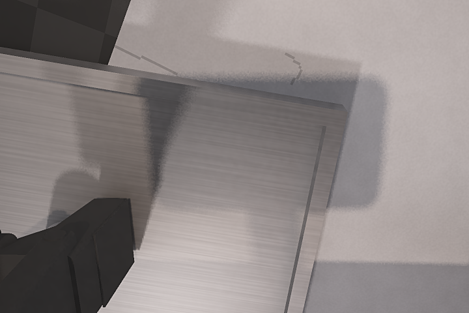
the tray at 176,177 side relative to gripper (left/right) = left
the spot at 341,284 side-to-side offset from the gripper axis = 1.1 centimeters to the right
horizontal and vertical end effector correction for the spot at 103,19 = 5.8 centimeters to the left; 6.2 centimeters up
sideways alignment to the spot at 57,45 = 7.2 centimeters to the left
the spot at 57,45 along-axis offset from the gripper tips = 0.6 centimeters
